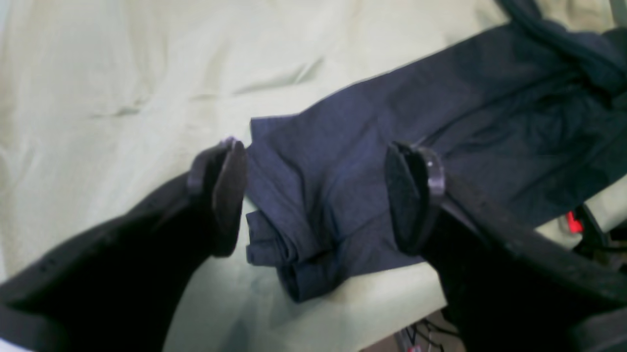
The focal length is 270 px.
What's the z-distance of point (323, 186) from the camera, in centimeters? 23.1 centimeters
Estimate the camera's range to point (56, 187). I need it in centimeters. 19.9 centimeters
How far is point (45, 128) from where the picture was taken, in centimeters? 20.5 centimeters
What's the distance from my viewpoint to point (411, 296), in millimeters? 229 millimeters
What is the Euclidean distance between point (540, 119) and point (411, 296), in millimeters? 232 millimeters
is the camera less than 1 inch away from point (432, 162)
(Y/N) N
